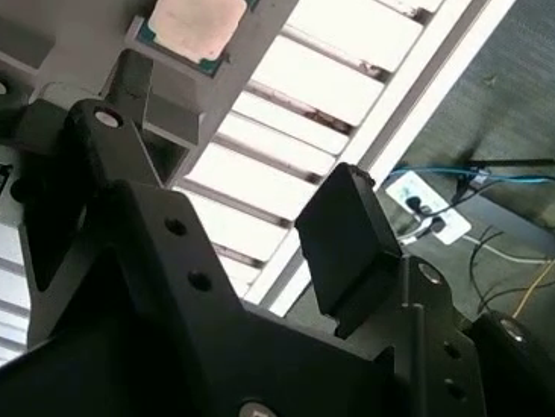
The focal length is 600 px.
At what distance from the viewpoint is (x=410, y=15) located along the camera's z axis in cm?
34.3

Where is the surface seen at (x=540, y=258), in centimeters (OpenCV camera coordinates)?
(63.9, 11.9, 157.5)

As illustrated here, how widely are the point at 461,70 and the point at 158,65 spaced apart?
17.7 centimetres

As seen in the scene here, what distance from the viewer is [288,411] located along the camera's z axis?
2.80 inches

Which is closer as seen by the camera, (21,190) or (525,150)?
(21,190)

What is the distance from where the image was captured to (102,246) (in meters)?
0.091

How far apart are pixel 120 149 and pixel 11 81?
26 millimetres

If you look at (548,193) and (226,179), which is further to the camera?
(548,193)

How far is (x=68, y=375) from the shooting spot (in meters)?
0.068

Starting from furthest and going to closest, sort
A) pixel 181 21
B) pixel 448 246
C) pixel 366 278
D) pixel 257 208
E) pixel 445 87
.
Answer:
pixel 448 246 > pixel 257 208 > pixel 445 87 > pixel 181 21 > pixel 366 278

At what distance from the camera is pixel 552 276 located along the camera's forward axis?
160.3 centimetres

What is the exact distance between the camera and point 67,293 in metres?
0.098

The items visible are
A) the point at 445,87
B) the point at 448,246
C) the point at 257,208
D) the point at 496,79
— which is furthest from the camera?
the point at 448,246

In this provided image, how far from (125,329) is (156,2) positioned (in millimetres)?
271

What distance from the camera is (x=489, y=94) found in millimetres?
1307

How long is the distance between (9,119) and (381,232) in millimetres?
82

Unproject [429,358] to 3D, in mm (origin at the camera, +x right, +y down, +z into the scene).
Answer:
(22, 22, 95)

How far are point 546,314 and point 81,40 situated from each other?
162.2cm

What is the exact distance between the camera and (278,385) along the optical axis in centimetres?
7.3

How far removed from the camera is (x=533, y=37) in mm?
1245

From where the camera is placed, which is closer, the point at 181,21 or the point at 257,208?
the point at 181,21

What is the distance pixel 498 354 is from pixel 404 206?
4.372 feet

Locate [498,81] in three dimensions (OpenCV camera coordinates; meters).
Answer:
(0.453, -0.266, 1.291)
